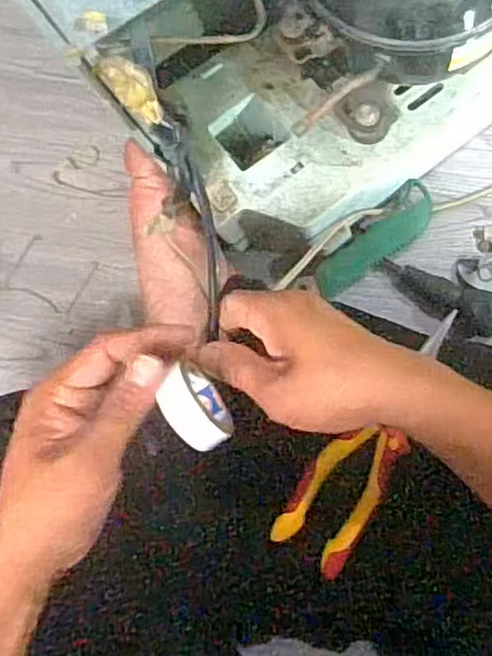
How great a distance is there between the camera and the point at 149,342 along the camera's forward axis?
1.244 feet

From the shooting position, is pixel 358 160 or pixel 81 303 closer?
pixel 358 160

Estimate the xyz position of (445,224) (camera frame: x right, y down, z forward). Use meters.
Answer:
(0.179, -0.094, 0.556)

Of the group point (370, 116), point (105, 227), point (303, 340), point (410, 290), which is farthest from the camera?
point (105, 227)

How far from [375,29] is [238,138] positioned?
188 mm

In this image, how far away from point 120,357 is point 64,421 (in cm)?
4.1

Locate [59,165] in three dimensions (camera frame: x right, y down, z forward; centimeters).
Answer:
(-16.8, -15.7, 63.9)

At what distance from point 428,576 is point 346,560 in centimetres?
5.6

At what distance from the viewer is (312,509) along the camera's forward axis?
1.554 feet

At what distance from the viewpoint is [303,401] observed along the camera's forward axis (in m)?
0.35

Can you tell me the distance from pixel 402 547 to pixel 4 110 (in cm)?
55.5

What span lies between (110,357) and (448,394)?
0.19 meters

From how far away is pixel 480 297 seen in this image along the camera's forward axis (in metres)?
0.54

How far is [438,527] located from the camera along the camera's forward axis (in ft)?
1.44

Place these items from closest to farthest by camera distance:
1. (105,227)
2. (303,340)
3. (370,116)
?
(303,340) → (370,116) → (105,227)

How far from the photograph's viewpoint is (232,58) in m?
0.53

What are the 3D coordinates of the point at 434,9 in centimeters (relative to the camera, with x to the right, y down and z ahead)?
(11.4, -19.5, 36.3)

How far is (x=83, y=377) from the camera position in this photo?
377mm

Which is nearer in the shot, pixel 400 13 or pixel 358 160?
pixel 400 13

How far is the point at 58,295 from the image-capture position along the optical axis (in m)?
0.63

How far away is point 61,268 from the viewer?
0.63 metres

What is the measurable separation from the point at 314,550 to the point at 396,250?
0.25m

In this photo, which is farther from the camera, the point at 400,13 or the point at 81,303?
the point at 81,303
